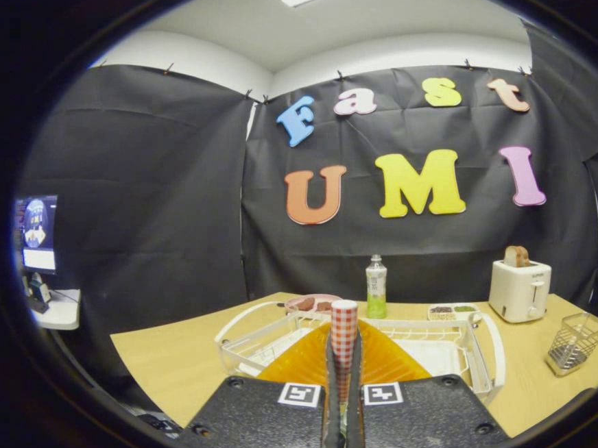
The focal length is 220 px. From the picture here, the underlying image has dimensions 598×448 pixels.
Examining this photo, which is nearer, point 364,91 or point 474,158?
point 474,158

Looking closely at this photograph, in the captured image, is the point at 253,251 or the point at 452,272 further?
the point at 253,251

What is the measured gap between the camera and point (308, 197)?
3.487ft

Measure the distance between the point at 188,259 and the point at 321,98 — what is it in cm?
122.8

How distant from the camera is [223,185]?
113.7cm

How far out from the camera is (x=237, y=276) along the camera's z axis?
3.689 feet

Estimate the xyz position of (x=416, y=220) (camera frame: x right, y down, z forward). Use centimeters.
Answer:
(45.9, -2.3, 78.4)

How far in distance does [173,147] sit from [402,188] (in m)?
1.122

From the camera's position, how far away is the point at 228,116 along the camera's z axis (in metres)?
1.171

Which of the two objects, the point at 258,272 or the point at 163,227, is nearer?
the point at 163,227

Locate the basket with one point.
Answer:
(575, 340)

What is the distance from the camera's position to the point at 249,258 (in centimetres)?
117.7

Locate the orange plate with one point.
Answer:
(380, 358)

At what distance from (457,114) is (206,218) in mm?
1341

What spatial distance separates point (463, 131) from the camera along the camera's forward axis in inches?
27.27

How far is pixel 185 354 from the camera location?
339 mm

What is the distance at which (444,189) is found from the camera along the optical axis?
73.5cm

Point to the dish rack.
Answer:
(483, 348)

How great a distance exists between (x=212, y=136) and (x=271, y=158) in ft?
1.283

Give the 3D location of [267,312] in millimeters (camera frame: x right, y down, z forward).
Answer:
(-113, 322, 663)
